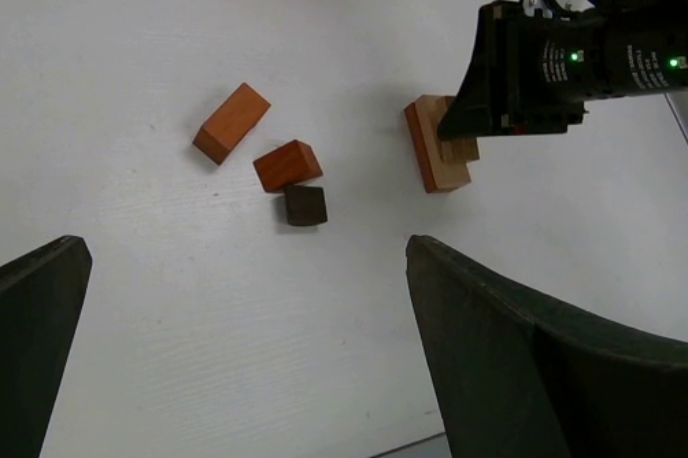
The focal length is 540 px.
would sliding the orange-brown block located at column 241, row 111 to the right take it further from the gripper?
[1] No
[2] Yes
[1]
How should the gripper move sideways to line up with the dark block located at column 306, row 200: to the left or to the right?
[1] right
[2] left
[1]
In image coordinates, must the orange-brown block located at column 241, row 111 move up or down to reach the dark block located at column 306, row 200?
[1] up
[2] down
[2]
